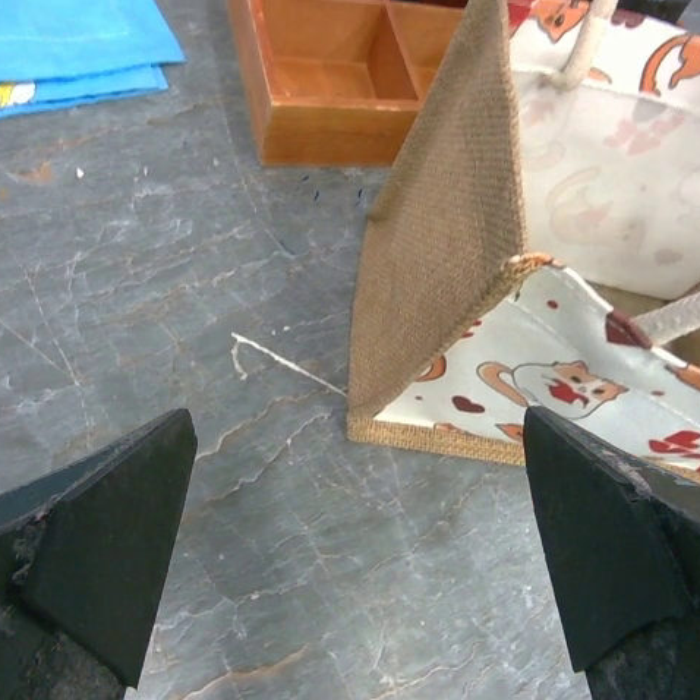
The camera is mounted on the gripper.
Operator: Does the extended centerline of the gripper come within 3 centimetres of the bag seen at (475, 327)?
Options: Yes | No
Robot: No
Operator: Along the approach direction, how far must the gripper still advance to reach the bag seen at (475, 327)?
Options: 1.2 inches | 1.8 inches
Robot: 1.8 inches
